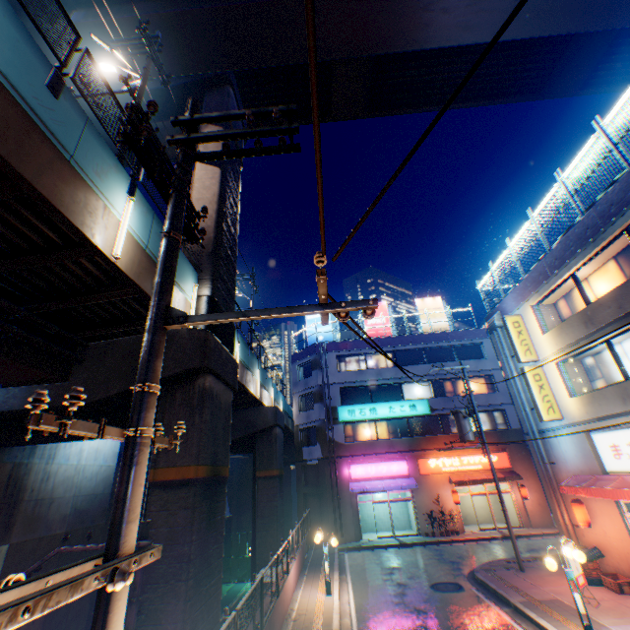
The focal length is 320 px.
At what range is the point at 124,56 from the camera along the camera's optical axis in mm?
11945

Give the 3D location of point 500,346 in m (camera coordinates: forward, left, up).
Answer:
(18.33, -10.80, -1.86)

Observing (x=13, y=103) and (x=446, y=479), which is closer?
(x=13, y=103)

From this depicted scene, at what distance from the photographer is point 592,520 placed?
13.1 metres

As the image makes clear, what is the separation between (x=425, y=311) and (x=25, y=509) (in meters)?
32.1

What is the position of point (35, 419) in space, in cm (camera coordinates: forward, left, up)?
(202, 179, -67)

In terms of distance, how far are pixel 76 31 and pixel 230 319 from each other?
7.85 m

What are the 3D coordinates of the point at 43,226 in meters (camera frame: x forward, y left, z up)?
(6.53, 5.62, 1.83)

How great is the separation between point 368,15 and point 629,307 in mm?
17051

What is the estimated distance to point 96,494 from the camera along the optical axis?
58.1 feet

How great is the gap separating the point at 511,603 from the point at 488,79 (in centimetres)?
2704

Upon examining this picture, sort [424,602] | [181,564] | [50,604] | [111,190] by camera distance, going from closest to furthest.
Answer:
[50,604], [111,190], [181,564], [424,602]

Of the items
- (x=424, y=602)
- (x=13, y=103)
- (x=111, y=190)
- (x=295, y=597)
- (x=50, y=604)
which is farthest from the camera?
(x=295, y=597)

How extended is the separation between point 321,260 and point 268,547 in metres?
22.5

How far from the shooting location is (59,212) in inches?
232

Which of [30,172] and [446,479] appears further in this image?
[446,479]

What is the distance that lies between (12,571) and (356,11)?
28.9 m

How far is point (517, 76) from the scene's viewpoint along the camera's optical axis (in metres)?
19.9

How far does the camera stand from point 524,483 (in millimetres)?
24031

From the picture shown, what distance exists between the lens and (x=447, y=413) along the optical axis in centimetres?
2670

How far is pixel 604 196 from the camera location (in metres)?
11.2

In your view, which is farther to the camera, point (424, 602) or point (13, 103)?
point (424, 602)

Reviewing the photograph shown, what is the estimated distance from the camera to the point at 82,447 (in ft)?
55.7
